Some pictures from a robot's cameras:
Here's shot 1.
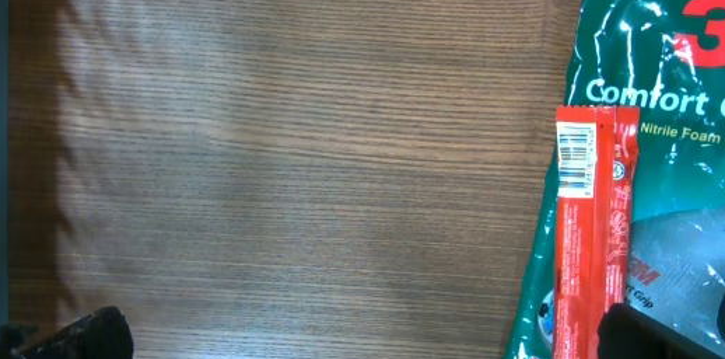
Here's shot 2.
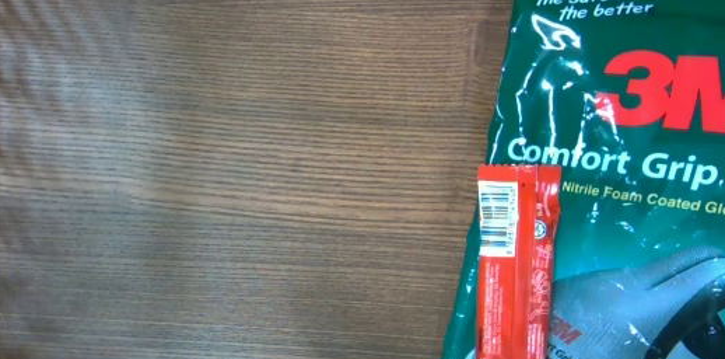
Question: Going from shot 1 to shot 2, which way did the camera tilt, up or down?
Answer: up

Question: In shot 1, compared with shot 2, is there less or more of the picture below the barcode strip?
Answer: more

